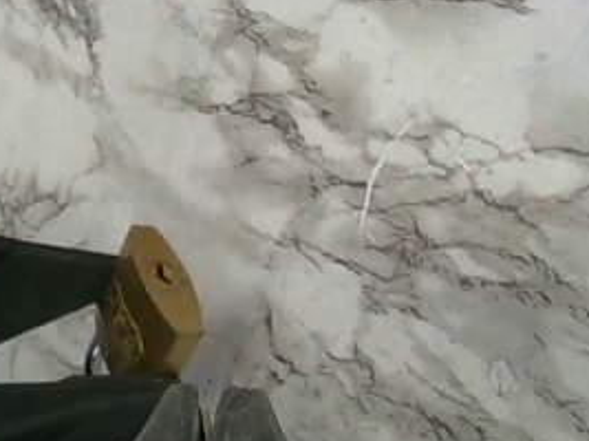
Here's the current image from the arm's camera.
As far as I can tell, the surface at [508, 124] is 28.0 cm from the camera.
Between the surface at [325, 312] and the surface at [36, 177], the greater distance from the camera belongs to the surface at [36, 177].
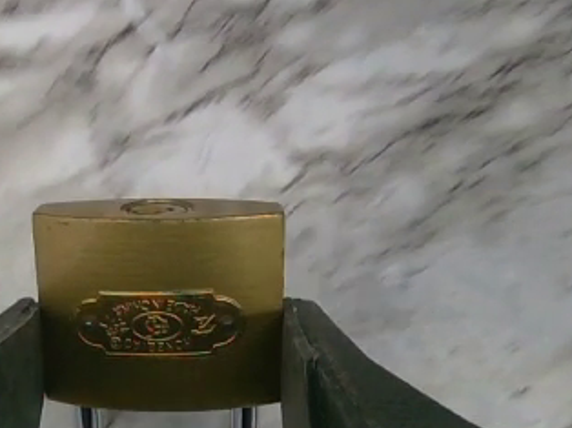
As far as I can tell, the surface at [121, 28] is 19.2 cm from the camera.
Between the surface at [257, 356] and the surface at [388, 173], the greater distance from the camera belongs to the surface at [388, 173].
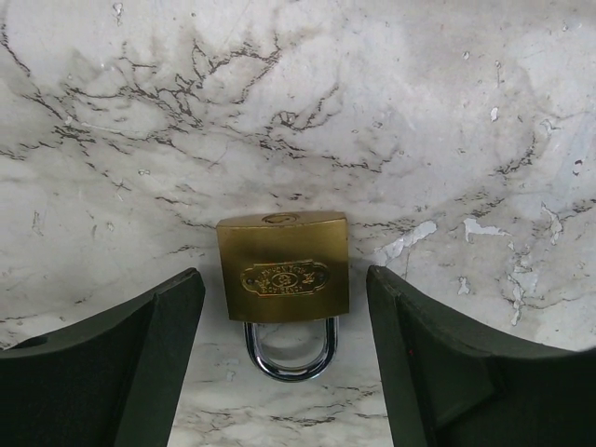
As far as I can tell, the surface at [409, 308] is 9.6 cm from the camera.
